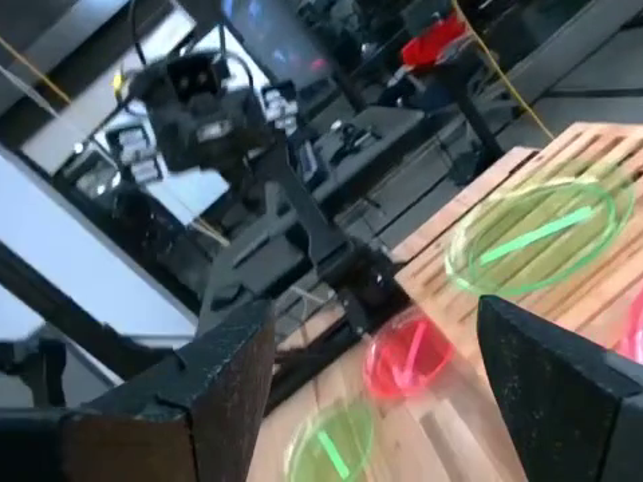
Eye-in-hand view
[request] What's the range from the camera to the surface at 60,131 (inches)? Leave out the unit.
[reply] 131.3
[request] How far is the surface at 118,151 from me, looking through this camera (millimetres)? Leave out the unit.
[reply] 408
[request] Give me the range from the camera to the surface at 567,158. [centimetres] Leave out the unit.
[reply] 41.0
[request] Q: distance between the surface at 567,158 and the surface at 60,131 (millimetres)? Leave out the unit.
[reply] 3740
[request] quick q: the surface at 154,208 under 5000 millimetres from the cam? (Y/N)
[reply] Y
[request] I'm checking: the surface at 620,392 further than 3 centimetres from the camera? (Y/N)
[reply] Y
